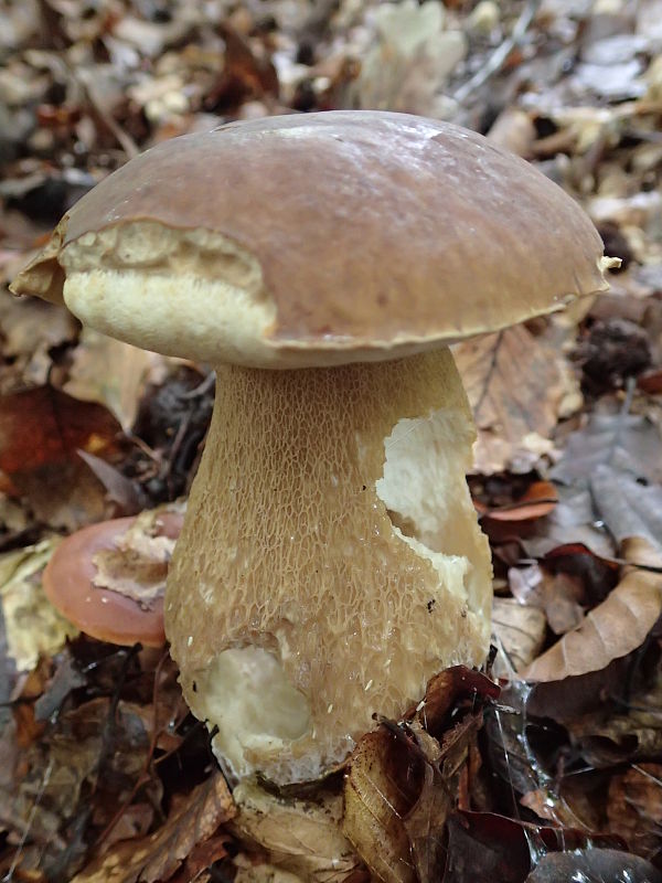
The mushroom stem at (328,556) measures 8cm across.
The segment joining the mushroom stem at (328,556) and the mushroom at (322,399) has a length of 4cm.
Measured along its longest side, the mushroom cap at (318,243) is about 11cm.
The mushroom at (322,399) is approximately 14cm in width.
The camera sees the mushroom cap at (318,243) at a depth of 17cm.
